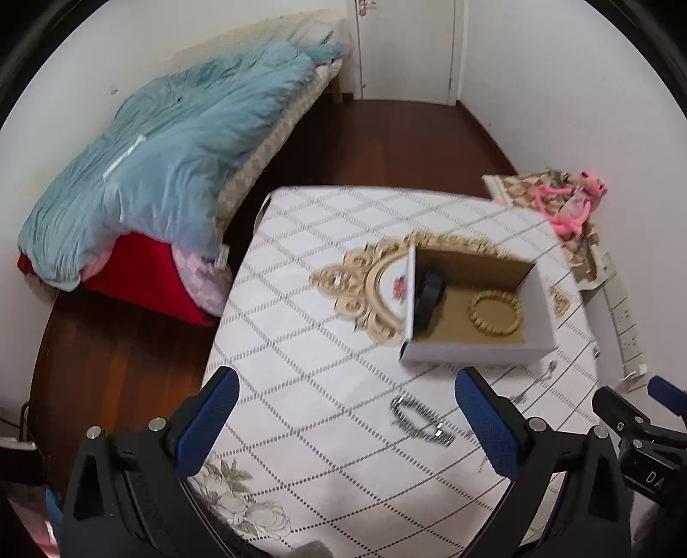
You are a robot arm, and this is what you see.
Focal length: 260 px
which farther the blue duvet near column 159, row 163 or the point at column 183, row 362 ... The point at column 183, row 362.
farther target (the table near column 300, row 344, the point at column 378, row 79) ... The point at column 378, row 79.
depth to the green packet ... No green packet visible.
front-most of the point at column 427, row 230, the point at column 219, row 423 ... The point at column 219, row 423.
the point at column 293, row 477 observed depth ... 23 centimeters.
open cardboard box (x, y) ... column 474, row 350
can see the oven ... No.
